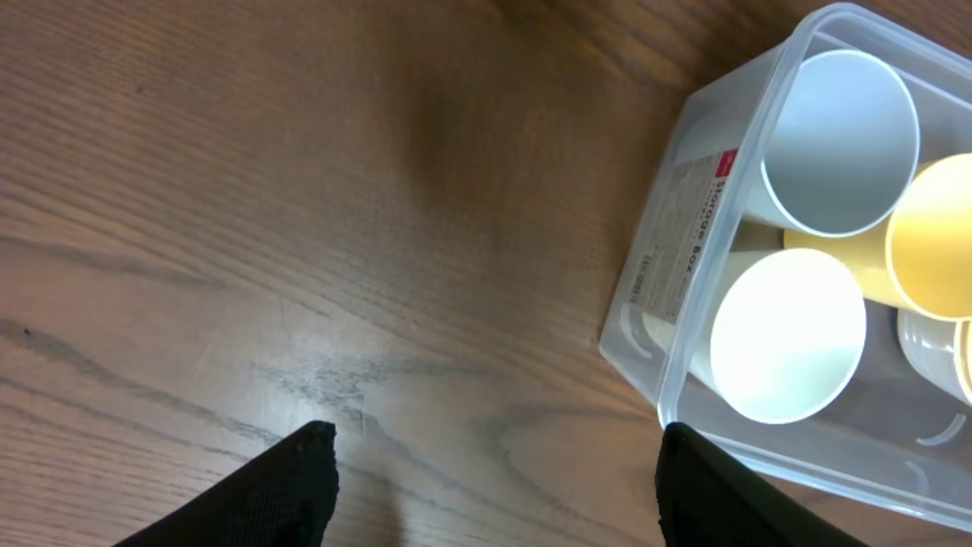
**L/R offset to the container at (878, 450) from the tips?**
Right 26.6 cm.

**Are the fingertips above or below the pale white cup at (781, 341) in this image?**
Below.

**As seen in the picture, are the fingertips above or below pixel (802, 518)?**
Above.

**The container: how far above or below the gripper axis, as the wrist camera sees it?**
Down 18.1 cm.

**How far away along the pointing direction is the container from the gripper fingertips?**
17.7 cm.

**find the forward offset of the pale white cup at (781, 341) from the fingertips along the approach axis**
11.1 cm.

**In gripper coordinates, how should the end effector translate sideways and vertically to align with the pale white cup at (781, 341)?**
Right 12.9 cm, then down 4.8 cm.

